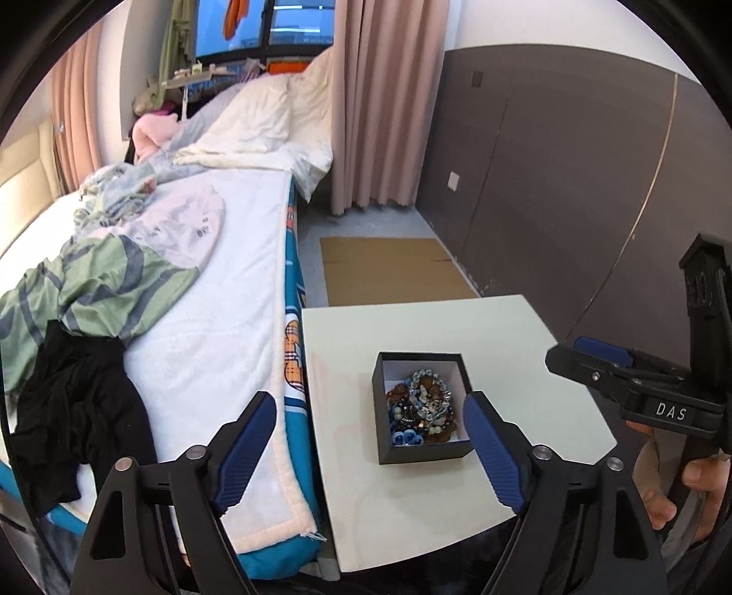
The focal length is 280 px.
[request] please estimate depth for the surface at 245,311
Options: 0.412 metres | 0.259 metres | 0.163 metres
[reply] 0.412 metres
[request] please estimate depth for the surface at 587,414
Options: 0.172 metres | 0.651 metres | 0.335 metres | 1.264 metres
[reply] 0.335 metres
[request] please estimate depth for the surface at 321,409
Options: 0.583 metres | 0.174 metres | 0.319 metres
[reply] 0.319 metres
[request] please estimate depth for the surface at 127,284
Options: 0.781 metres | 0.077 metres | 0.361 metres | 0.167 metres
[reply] 0.361 metres
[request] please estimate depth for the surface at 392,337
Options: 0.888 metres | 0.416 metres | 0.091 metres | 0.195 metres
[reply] 0.416 metres
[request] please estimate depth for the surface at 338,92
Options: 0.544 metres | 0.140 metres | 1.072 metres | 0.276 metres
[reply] 1.072 metres
